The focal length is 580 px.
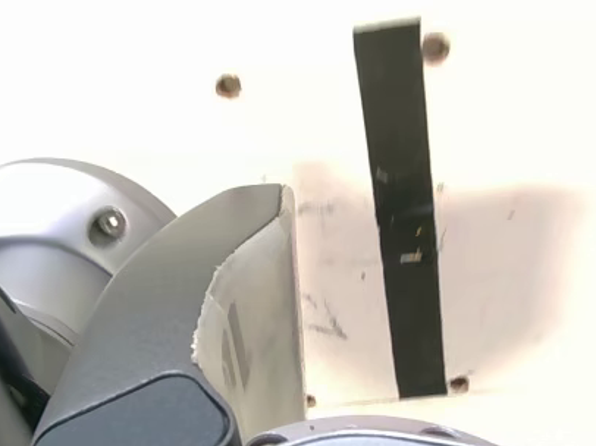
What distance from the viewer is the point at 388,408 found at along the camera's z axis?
0.242 meters

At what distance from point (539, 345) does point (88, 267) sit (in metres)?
0.171

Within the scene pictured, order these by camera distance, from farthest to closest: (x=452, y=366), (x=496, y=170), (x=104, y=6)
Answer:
(x=452, y=366), (x=496, y=170), (x=104, y=6)

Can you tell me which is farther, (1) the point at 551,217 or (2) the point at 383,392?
(2) the point at 383,392

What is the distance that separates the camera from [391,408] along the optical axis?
0.242m

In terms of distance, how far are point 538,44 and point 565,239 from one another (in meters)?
0.070

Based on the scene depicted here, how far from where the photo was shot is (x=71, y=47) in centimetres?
17.8

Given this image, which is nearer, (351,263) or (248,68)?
(248,68)

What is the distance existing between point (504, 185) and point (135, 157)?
125 mm

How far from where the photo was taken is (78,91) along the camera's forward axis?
0.603 feet

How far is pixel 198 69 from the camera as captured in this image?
0.590 feet

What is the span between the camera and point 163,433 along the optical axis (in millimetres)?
65

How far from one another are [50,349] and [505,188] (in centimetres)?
15.0

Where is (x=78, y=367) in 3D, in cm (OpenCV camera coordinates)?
(-3.0, 1.9, 7.6)

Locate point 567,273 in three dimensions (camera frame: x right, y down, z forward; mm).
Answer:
(98, 19, 210)

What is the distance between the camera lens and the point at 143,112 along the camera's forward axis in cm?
18.6

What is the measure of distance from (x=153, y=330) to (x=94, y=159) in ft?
0.426

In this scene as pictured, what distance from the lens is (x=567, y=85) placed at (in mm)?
179

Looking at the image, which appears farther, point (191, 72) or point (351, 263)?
point (351, 263)

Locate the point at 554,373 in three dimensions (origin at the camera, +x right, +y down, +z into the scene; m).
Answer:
(0.104, 0.061, 0.231)

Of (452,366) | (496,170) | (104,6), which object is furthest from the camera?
(452,366)

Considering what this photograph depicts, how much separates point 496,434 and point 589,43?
0.164 metres

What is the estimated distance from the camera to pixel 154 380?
72 mm
